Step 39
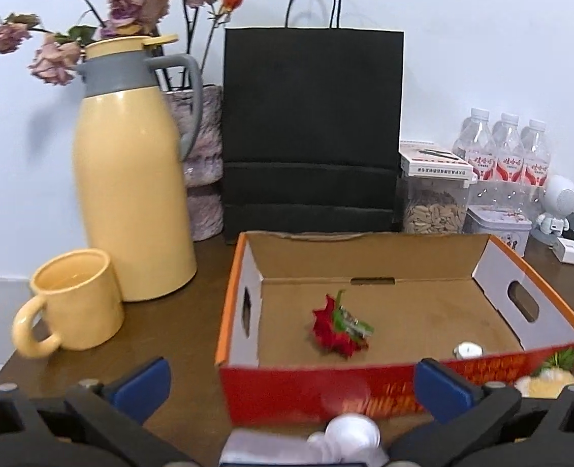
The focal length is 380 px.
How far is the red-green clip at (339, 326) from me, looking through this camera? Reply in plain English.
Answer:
I'd say 33.7 cm.
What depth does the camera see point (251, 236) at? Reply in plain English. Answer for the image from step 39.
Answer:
Depth: 44.5 cm.
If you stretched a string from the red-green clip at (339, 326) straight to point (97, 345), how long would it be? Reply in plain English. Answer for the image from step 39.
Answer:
roughly 25.7 cm
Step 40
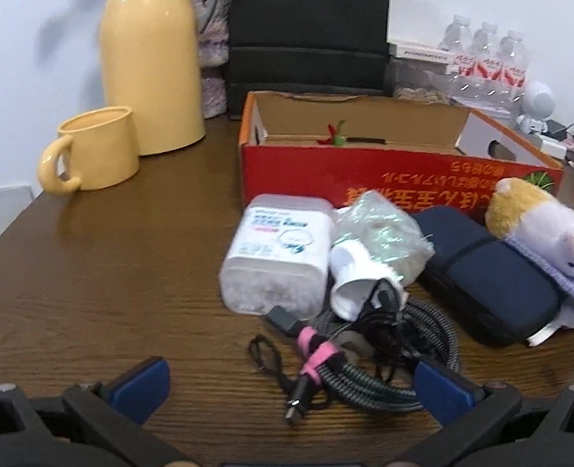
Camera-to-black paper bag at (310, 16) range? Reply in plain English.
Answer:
That's 53.3 cm.
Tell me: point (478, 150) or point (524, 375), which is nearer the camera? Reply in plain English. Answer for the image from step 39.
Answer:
Looks like point (524, 375).
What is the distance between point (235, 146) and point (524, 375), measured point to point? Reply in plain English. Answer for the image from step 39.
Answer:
It comes to 46.0 cm.
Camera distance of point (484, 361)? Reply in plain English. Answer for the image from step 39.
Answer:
Around 24.4 cm.
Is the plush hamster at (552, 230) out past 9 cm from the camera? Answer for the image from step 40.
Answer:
yes
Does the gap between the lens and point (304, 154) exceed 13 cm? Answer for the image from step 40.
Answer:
yes
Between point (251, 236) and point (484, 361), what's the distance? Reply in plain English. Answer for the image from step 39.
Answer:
approx 29.2 cm
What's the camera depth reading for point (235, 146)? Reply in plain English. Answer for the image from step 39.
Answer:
I'd estimate 53.5 cm.
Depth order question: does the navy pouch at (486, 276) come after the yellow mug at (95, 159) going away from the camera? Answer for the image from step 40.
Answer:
no
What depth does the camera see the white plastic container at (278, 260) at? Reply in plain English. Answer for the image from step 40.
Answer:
It's roughly 21.7 cm from the lens.
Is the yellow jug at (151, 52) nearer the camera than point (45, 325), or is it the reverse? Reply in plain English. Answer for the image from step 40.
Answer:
Point (45, 325), by the look of it.
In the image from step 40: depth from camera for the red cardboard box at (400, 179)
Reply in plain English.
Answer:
31.3 cm, roughly.
